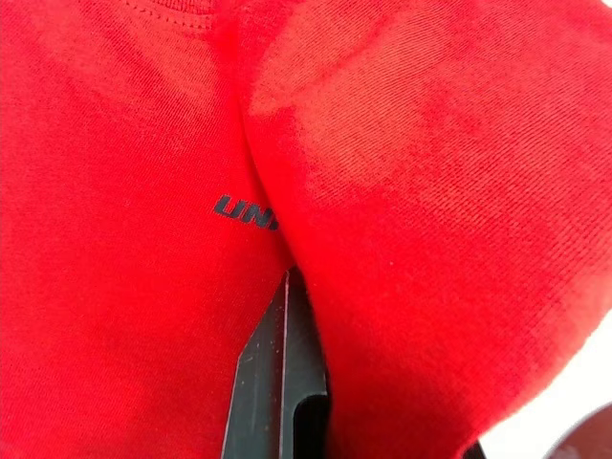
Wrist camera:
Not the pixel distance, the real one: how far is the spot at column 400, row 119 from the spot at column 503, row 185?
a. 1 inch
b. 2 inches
a
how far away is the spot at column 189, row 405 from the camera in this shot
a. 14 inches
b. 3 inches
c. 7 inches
b
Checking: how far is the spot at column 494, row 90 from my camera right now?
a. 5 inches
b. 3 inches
b
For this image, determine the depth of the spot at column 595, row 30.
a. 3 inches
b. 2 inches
a
